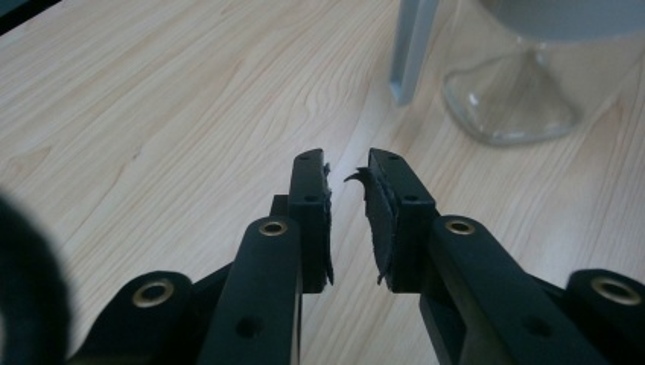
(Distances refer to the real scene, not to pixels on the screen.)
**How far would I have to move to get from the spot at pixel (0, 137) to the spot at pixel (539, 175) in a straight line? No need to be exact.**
roughly 0.35 meters

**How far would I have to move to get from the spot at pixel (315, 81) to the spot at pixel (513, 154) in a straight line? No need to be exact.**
roughly 0.13 meters

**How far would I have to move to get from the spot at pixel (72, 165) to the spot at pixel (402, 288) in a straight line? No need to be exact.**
roughly 0.23 meters

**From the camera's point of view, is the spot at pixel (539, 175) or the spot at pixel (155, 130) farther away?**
the spot at pixel (155, 130)

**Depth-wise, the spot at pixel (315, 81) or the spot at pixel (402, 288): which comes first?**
the spot at pixel (402, 288)

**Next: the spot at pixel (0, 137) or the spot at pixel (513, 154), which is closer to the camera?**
the spot at pixel (513, 154)

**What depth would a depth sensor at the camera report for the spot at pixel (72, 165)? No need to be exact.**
roughly 0.21 meters

